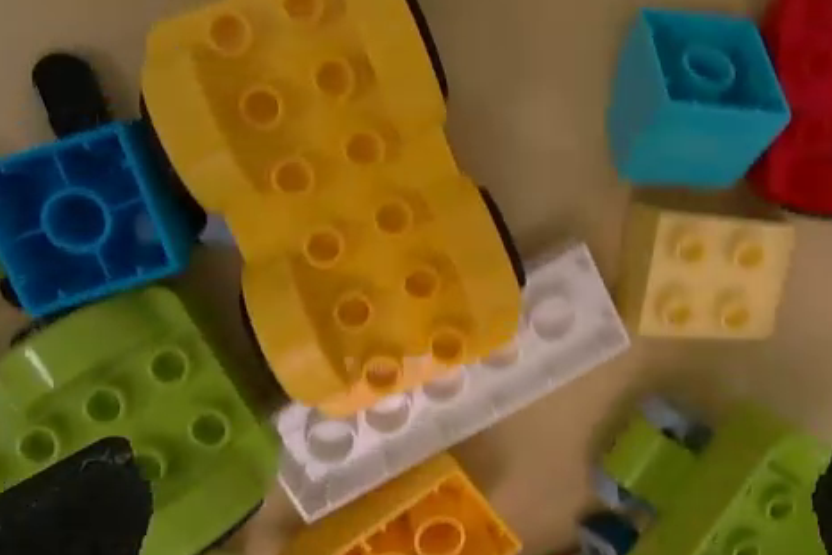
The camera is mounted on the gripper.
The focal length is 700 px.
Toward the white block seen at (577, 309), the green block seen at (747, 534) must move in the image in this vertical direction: up.
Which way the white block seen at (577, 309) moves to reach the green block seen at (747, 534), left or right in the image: right.
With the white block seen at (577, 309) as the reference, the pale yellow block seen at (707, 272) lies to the right in the picture.
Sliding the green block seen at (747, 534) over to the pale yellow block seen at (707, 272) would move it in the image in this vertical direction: up.
